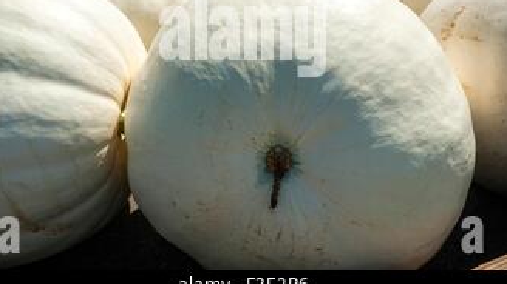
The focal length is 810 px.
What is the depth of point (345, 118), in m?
0.76
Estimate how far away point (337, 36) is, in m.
0.78
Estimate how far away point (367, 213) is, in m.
0.76
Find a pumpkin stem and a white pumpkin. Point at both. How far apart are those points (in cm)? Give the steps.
Pumpkin stem: at (277, 169), depth ≈ 75.9 cm
White pumpkin: at (303, 133), depth ≈ 76.8 cm
Offset in the image plane ≈ 4.1 cm
Depth offset = 76.8 − 75.9 = 0.9 cm
Straight-line distance = √(offset in the image plane² + depth offset²) = √(4.1² + 0.9²) = 4.2 cm
